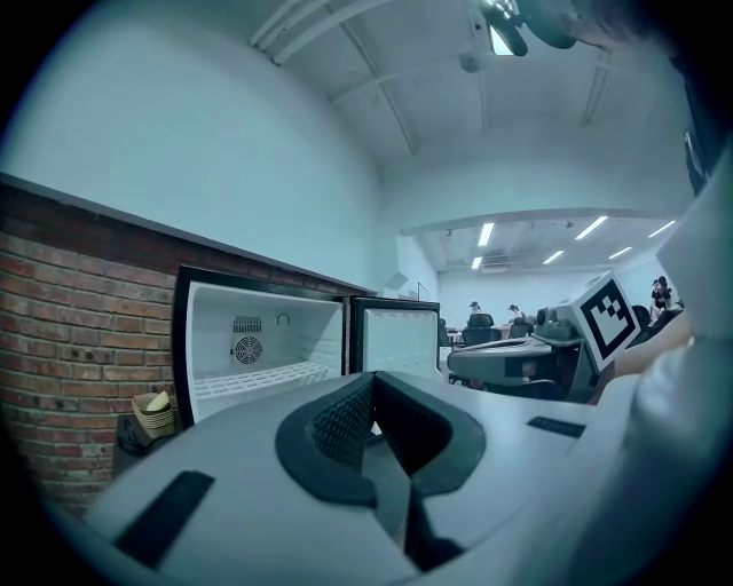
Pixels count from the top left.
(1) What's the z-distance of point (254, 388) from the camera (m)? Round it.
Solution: 0.30 m
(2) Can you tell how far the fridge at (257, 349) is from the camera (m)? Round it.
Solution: 0.47 m
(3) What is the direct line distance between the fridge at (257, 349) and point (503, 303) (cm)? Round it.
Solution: 516 cm
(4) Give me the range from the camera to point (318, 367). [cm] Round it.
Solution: 49 cm
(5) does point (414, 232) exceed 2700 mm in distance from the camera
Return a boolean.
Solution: false
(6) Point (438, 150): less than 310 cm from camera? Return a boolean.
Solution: true
